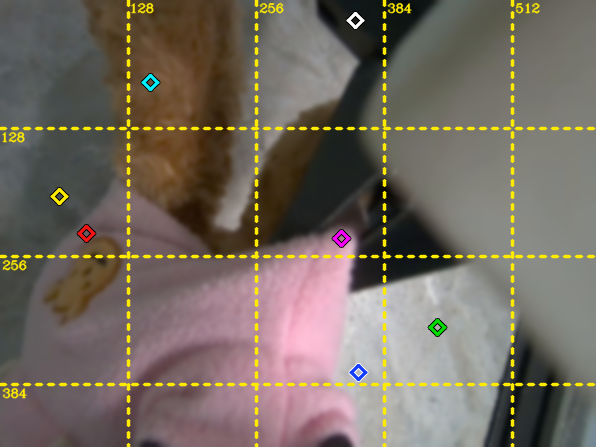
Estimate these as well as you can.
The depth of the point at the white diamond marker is 79 mm.
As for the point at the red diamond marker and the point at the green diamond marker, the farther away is the point at the green diamond marker.
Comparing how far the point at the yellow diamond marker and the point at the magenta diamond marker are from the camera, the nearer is the point at the magenta diamond marker.
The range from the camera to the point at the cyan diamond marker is 115 mm.
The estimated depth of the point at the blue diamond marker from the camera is 264 mm.
